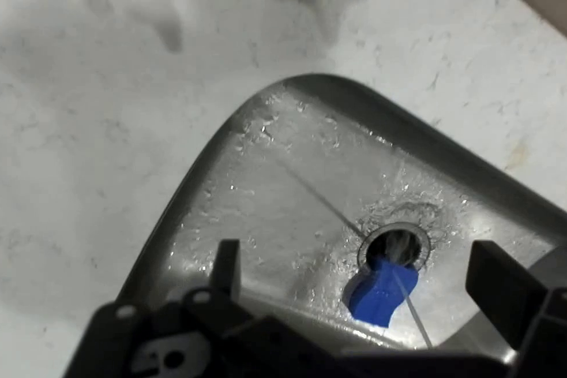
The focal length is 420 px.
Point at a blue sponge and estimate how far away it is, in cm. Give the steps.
Location: (376, 299)
Opposite edges: (362, 320), (400, 265)
Span in the image = √((400 − 362)² + (320 − 265)²) = 67 px
Actual span ≈ 11.1 cm
Distance = focal length × actual span ÷ span in the image = 420 × 11.1 ÷ 67 = 69.6 cm
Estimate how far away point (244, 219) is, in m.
0.59
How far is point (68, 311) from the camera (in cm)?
35.6
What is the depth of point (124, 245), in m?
0.33
